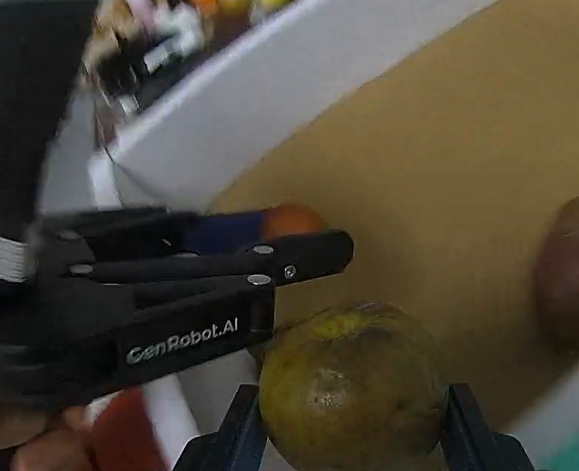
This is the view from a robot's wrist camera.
Tell me how far into the scene the point at <202, 302> sits, measured from the camera. I need it in centimeters. Answer: 11.5 centimetres
The point at <36, 23> and the point at <373, 24>: which of them is farther from the lens? Answer: the point at <373, 24>
Would you say the point at <164, 133> sits under 20 centimetres away from the camera? Answer: no
How far does the camera sit from the point at <349, 9>? I need it in centimeters. Answer: 32.6 centimetres
How far apart are the point at <376, 100> and the point at <36, 23> in real space, point to point? I need it in centimeters. Answer: 31.0 centimetres
is the point at <376, 100> closer than 30 centimetres to the camera Answer: no
Give the depth of the point at <249, 94> relative to the camera. I need it in centimeters. Answer: 34.1 centimetres
I'd like to know the distance between the point at <249, 94> and the point at <373, 24>. I need it in centimeters. Answer: 11.6 centimetres
